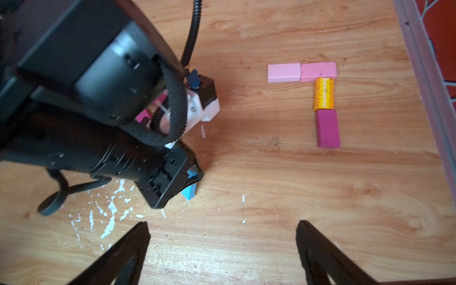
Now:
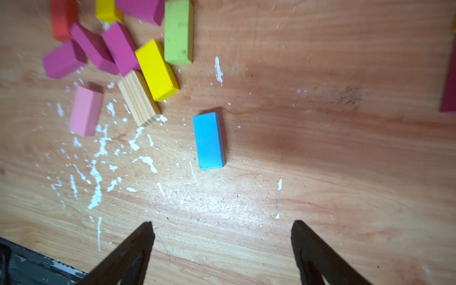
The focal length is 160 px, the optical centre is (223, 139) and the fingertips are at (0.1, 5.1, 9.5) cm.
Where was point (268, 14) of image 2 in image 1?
[228, 103]
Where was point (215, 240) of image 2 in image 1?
[202, 248]
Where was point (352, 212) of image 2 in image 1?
[287, 211]
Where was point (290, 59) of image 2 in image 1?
[242, 124]
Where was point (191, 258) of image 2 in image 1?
[183, 269]
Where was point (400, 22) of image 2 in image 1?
[290, 106]
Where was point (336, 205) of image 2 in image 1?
[278, 207]
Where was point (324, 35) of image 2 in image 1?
[257, 112]
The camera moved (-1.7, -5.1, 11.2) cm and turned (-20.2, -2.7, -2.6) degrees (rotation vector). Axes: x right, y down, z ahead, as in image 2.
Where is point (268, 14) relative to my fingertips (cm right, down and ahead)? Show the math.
In image 1: (228, 103)
Lens distortion: small
With the camera's turn undone = (228, 103) rotated by (20.2, 2.7, 2.6) degrees = (240, 36)
Parallax in x = 240 − 268 = -28 px
Pixels from centre = 240 − 223 = 17 px
Depth = (focal length × move right − pixels from centre × move ahead) / parallax = (160 × (-1.7) − 17 × 11.2) / (-28) = (-272 − 190.4) / (-28) = -462.4 / (-28) = 16.5 cm
Right of the camera ≈ 4.6 cm
Down from the camera ≈ -12.1 cm
From the fingertips = (right, down, depth) − fingertips = (4.6, -12.1, 16.5) − (0.1, 5.1, 9.5) = (4.5, -17.2, 7.0) cm
Between the fingers? no
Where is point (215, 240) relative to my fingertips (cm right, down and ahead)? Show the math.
In image 1: (202, 248)
Lens distortion: small
With the camera's turn undone = (202, 248) rotated by (20.2, 2.7, 2.6) degrees = (209, 178)
Parallax in y = 178 − 240 = -62 px
Pixels from centre = 178 − 139 = 39 px
Depth = (focal length × move down − pixels from centre × move ahead) / parallax = (160 × (-5.1) − 39 × 11.2) / (-62) = (-816 − 436.8) / (-62) = -1252.8 / (-62) = 20.2 cm
Right of the camera ≈ -1.0 cm
Down from the camera ≈ 11.9 cm
From the fingertips = (right, down, depth) − fingertips = (-1.0, 11.9, 20.2) − (0.1, 5.1, 9.5) = (-1.1, 6.8, 10.7) cm
Between the fingers? no
